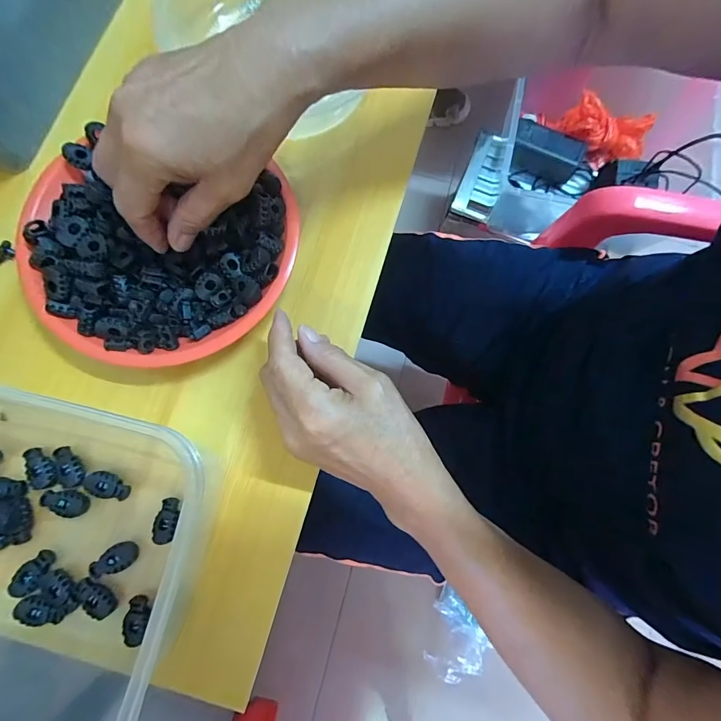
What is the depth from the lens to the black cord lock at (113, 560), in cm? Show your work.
Edge pixels: (92, 577), (136, 544)
Actual span parallel to the image plane ≈ 3.7 cm
Span in the image = √((136 - 92)² + (577 - 544)²) = 55 px
Focal length ≈ 380 px
Distance = focal length · actual span / span in the image = 380 · 3.7 / 55 = 25.6 cm
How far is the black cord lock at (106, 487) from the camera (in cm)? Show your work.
Edge pixels: (83, 479), (130, 491)
Actual span parallel to the image plane ≈ 3.4 cm
Span in the image = √((130 - 83)² + (491 - 479)²) = 49 px
Distance = focal length · actual span / span in the image = 380 · 3.4 / 49 = 26.4 cm
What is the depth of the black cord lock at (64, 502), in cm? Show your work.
Edge pixels: (39, 503), (90, 503)
Actual span parallel to the image plane ≈ 3.5 cm
Span in the image = 90 - 39 = 51 px
Distance = focal length · actual span / span in the image = 380 · 3.5 / 51 = 26.1 cm
